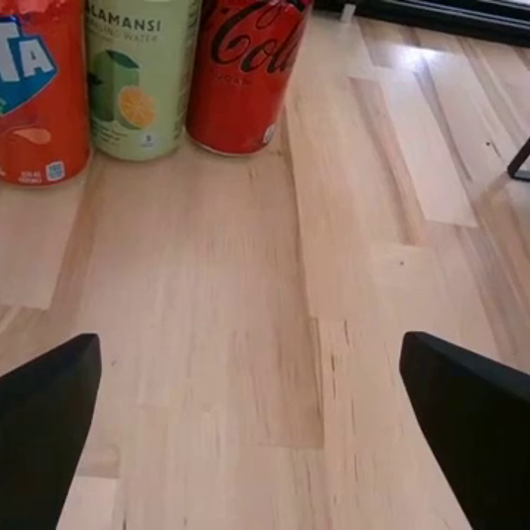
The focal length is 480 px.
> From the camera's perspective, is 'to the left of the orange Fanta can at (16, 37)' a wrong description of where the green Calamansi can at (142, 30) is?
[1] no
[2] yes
[2] yes
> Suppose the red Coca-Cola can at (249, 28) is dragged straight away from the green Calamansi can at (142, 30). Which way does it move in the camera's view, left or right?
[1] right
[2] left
[1] right
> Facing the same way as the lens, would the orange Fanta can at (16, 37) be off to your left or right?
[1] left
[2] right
[1] left
